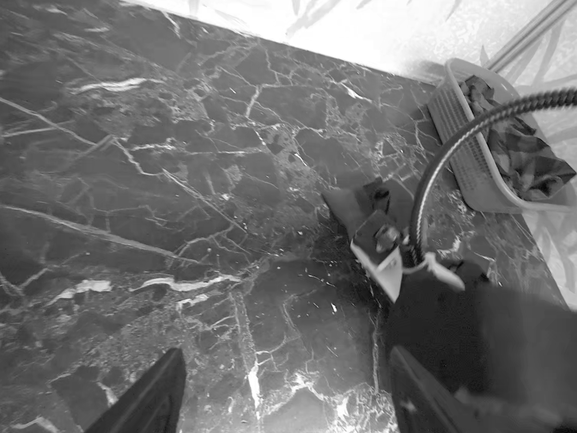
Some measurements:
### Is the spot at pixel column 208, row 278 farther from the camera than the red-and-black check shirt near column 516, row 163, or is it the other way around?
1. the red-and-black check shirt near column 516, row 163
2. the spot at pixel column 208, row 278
1. the red-and-black check shirt near column 516, row 163

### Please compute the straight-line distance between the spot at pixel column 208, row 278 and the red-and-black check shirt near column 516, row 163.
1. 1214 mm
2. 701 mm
2. 701 mm

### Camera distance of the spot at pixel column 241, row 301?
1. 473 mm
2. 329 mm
2. 329 mm

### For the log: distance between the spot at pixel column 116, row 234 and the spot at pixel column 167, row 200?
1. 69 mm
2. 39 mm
1. 69 mm

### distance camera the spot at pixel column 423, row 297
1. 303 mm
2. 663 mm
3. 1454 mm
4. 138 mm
4. 138 mm

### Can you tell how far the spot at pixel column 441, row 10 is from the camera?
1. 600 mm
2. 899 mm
1. 600 mm

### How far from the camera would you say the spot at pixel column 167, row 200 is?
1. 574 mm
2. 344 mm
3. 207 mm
2. 344 mm

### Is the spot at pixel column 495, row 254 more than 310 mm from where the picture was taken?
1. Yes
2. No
1. Yes

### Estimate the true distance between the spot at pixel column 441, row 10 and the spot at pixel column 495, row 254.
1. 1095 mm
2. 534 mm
2. 534 mm

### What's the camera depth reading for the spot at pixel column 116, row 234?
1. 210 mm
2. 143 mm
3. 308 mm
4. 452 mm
3. 308 mm

